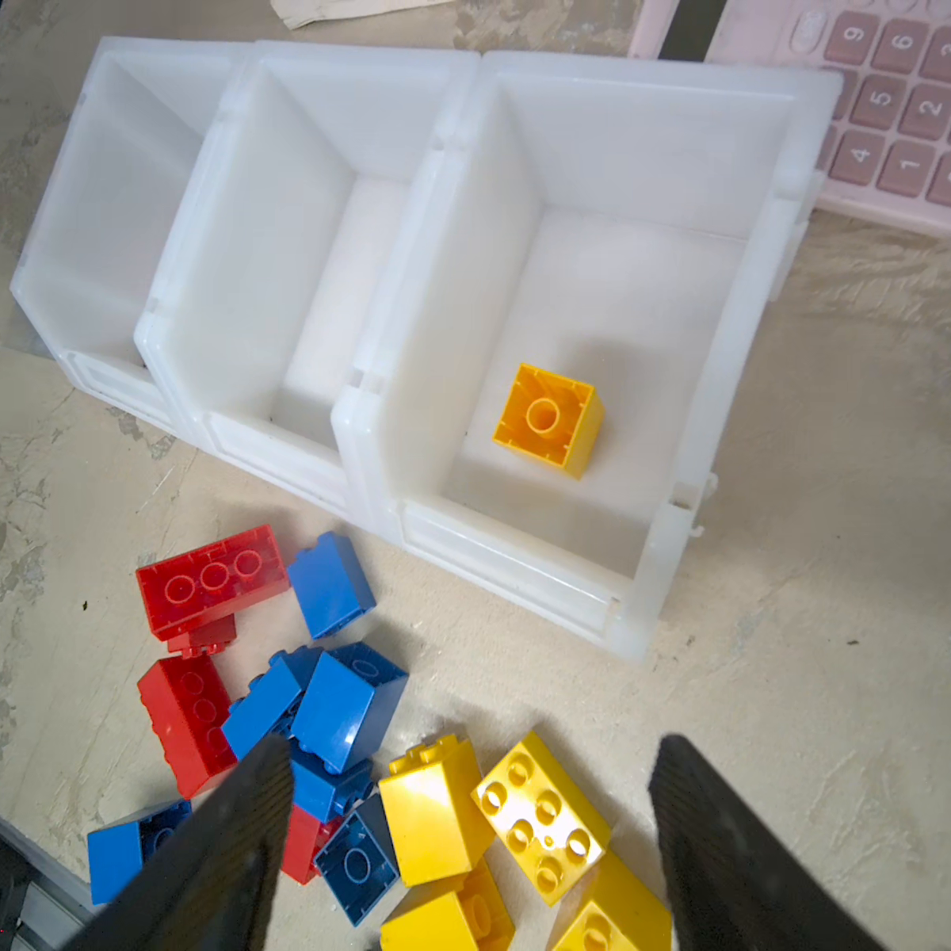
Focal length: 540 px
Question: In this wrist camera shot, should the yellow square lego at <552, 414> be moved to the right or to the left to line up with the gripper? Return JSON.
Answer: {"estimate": "left"}

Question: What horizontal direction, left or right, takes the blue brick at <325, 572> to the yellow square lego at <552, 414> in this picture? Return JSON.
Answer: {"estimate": "right"}

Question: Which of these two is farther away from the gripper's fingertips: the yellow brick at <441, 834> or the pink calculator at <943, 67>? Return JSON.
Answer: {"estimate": "pink calculator"}

